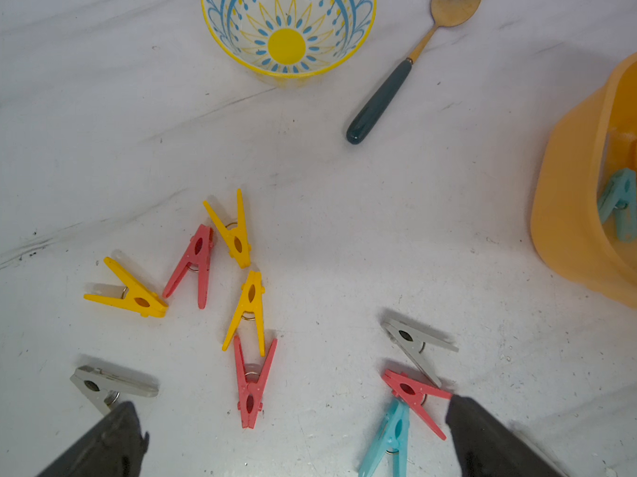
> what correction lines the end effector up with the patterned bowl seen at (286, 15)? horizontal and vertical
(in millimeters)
Right by 3 mm / up by 121 mm
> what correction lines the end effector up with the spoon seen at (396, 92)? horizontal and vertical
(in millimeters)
Right by 96 mm / up by 66 mm
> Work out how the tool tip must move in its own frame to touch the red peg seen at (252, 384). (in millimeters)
Left by 21 mm / down by 92 mm / forward by 83 mm
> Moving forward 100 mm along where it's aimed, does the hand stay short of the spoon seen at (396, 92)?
Yes
